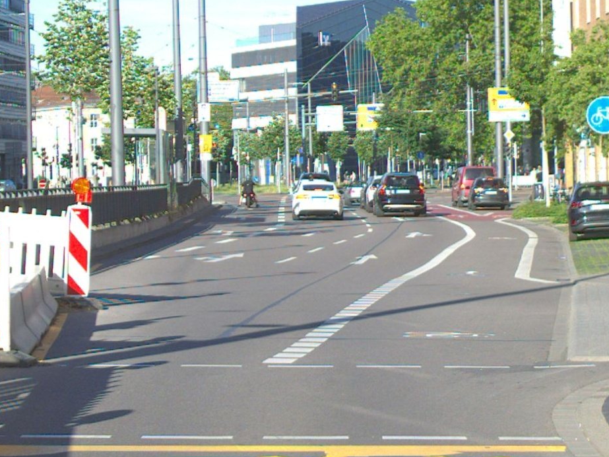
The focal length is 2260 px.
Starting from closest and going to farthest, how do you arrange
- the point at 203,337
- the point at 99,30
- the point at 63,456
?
1. the point at 63,456
2. the point at 203,337
3. the point at 99,30

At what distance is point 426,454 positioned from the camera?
12.6 metres

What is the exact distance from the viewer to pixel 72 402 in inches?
604

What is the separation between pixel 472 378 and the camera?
56.6ft

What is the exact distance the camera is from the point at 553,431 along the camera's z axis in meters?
13.8

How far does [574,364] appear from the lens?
61.7 feet

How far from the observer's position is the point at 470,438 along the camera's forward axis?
1333 cm

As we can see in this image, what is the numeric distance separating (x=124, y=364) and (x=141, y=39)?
4743cm

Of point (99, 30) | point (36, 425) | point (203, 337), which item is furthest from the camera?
point (99, 30)

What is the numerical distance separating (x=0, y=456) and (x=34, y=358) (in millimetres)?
5654

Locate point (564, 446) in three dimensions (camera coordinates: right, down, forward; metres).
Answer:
(1.49, 1.24, 12.95)

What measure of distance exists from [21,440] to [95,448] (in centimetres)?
71

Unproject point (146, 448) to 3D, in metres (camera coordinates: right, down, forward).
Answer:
(-0.89, 1.23, 12.81)

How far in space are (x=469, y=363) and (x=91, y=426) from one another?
5.57 metres

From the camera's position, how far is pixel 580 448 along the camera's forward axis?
13.0 metres

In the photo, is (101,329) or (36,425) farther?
(101,329)

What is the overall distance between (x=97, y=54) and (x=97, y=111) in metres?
1.45

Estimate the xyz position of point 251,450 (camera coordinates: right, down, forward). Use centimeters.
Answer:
(-30, 123, 1264)

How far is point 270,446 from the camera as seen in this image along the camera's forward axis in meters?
12.9

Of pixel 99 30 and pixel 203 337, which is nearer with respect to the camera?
pixel 203 337

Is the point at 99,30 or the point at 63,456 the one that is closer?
the point at 63,456

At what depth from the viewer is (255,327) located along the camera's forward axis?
23.1m

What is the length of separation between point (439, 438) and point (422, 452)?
2.27 feet
